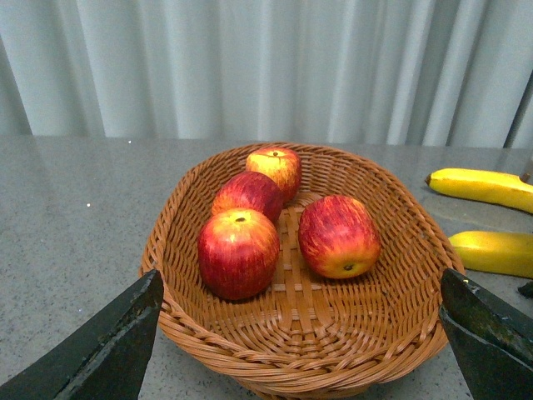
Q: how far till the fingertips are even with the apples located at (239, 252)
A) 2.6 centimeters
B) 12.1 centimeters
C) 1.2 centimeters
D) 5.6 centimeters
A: B
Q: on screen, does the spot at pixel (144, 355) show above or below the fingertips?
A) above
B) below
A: B
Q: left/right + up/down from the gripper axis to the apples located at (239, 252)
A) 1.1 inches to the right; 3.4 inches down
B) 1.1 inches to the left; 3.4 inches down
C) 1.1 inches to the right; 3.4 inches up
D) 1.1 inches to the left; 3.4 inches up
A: B
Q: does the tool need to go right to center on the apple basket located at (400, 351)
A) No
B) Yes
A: B
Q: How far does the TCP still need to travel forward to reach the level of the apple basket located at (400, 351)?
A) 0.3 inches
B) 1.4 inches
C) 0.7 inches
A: B
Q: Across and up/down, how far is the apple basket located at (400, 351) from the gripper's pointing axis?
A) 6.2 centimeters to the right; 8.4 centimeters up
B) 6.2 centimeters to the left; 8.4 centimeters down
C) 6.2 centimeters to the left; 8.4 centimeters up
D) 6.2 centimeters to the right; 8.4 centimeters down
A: D
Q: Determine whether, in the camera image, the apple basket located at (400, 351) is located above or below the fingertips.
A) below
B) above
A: A
